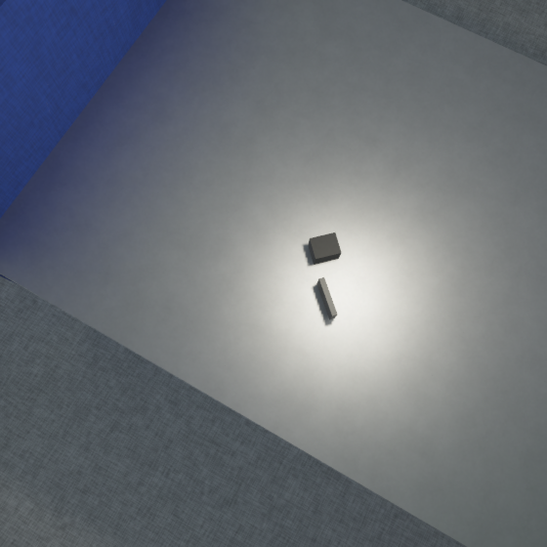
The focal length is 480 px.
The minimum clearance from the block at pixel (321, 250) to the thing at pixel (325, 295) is 4.4 cm.
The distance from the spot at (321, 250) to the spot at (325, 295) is 10.3 cm.
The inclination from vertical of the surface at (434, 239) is 90 deg.
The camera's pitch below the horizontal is 75 deg.
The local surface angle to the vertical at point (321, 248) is 90 deg.
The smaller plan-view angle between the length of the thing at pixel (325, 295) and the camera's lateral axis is 72 deg.
